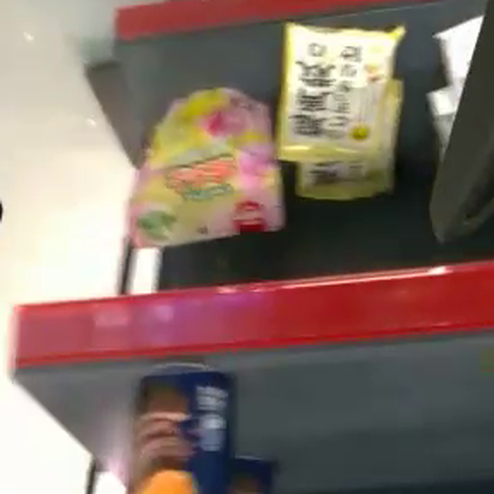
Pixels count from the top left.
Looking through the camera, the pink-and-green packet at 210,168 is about 635mm away.
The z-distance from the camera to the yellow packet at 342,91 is 685mm.
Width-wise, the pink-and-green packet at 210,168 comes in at 161mm.
